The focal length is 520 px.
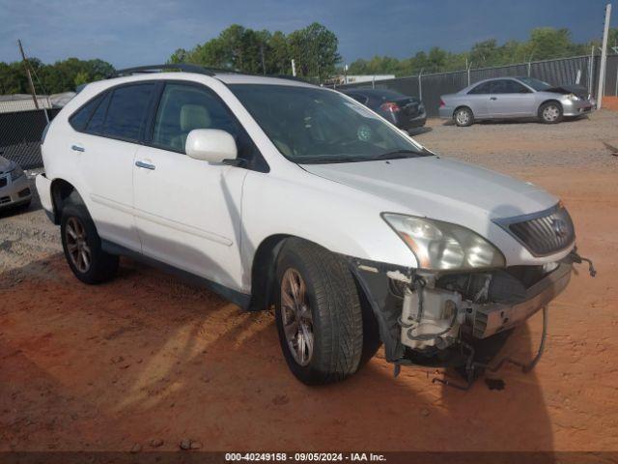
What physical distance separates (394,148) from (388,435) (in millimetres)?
2063

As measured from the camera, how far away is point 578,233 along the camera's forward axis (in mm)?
5500

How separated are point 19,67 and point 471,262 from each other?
305 feet

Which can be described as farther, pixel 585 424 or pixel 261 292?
pixel 261 292

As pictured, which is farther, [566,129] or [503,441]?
[566,129]

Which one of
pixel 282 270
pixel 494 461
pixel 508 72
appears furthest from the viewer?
pixel 508 72

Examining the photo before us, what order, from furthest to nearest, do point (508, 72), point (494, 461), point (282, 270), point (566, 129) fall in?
point (508, 72), point (566, 129), point (282, 270), point (494, 461)

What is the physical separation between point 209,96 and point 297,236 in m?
1.41

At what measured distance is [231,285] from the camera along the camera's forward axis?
3.43 meters

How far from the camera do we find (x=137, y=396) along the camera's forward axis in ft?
10.1

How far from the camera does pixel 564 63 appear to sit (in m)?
21.8

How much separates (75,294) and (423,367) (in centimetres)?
344

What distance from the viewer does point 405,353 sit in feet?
8.88

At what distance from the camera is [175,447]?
265 cm

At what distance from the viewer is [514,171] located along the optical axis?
9.10 metres

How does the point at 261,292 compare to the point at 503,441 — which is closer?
the point at 503,441

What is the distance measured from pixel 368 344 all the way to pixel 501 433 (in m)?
0.81

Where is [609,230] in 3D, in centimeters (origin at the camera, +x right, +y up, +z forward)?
(320, 2, 552)

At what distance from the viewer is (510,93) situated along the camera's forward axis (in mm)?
16391

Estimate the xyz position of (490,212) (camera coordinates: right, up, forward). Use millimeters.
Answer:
(941, 103, 2695)

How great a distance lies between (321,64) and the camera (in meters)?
77.6

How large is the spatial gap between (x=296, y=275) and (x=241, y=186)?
0.66 metres

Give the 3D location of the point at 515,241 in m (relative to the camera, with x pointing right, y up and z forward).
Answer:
(1.06, -0.05, 2.66)
